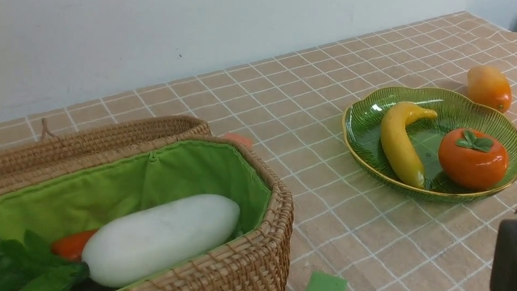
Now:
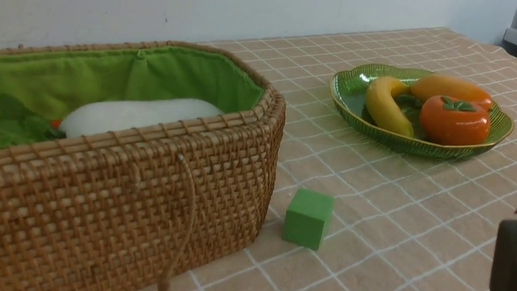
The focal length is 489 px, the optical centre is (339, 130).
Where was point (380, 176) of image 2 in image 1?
[394, 227]
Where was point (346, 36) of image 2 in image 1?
[361, 39]
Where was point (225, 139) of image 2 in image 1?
[234, 268]
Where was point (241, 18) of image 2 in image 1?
[253, 42]
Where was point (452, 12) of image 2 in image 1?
out of view
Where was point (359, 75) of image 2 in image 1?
[372, 106]
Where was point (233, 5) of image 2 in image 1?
[244, 31]
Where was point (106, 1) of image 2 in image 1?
[119, 50]
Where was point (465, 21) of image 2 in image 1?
[486, 4]
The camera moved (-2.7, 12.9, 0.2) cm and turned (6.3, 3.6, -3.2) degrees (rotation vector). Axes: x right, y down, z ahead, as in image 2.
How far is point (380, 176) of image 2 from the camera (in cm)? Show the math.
In image 1: (394, 227)
Lens distortion: small
With the camera's turn undone = (394, 227) rotated by (-6.3, -3.6, 3.2) degrees = (357, 286)
Shift in y = 286 − 176 = 110 px
Pixels from centre = 286 − 130 = 156 px
Depth = (focal length × move down − pixels from centre × move ahead) / shift = (489 × 12.9 − 156 × 0.2) / 110 = (6308.1 − 31.2) / 110 = 6276.9 / 110 = 57.1 cm
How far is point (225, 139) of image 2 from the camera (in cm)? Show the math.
In image 1: (234, 268)
Lens distortion: small
With the camera's turn undone = (234, 268) rotated by (-6.3, -3.6, 3.2) degrees = (187, 324)
Shift in y = 324 − 139 = 185 px
Pixels from centre = 324 − 130 = 194 px
Depth = (focal length × move down − pixels from centre × move ahead) / shift = (489 × 12.9 − 194 × 0.2) / 185 = (6308.1 − 38.8) / 185 = 6269.3 / 185 = 33.9 cm
